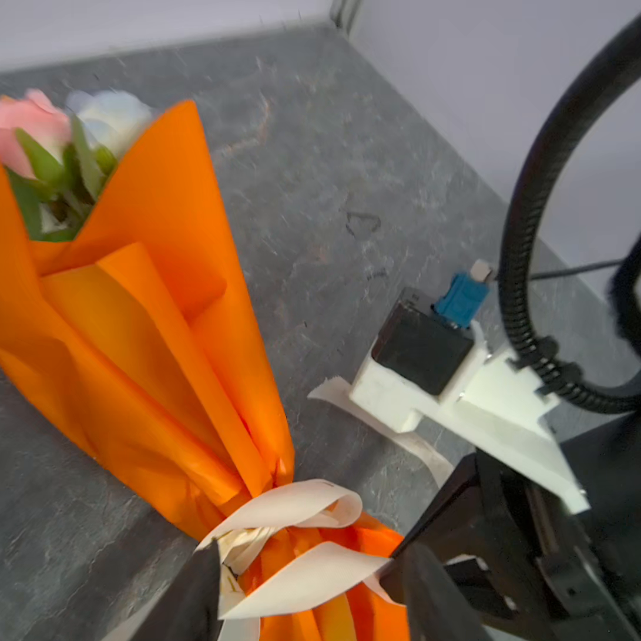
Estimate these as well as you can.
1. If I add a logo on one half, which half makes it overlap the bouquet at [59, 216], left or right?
left
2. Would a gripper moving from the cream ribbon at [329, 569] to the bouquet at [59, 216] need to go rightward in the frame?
no
